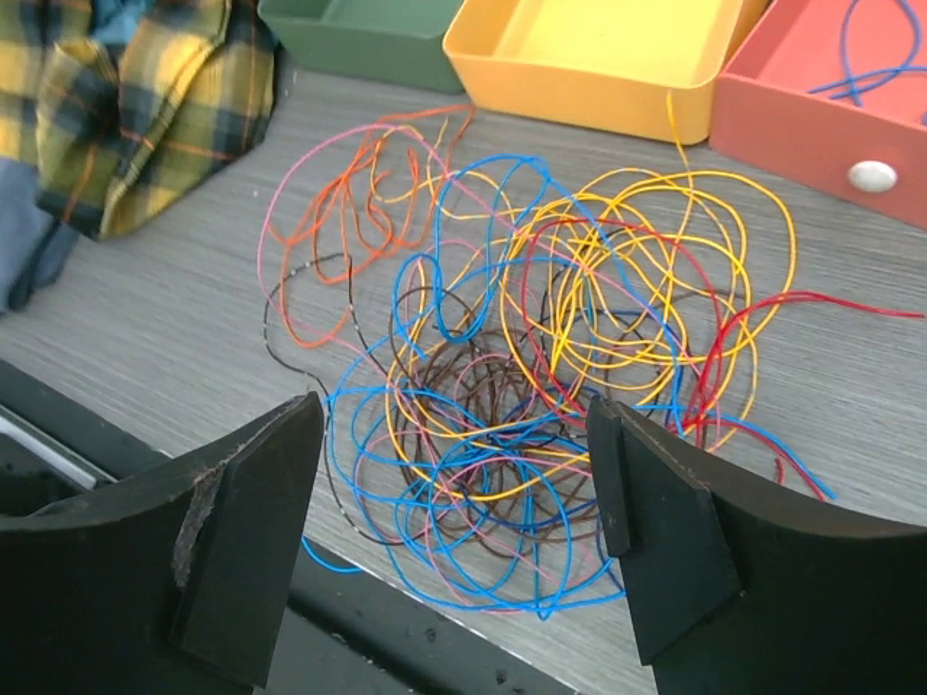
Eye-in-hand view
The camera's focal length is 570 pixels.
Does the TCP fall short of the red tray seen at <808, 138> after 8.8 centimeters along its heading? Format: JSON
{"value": true}
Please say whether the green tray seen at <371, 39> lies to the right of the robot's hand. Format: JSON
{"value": false}
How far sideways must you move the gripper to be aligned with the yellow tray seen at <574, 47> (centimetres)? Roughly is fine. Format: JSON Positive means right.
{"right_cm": 8}
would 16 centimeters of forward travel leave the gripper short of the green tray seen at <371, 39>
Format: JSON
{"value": true}
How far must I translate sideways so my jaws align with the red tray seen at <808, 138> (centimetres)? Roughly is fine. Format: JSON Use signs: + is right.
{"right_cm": 19}
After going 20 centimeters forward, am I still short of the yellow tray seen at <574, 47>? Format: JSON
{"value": true}
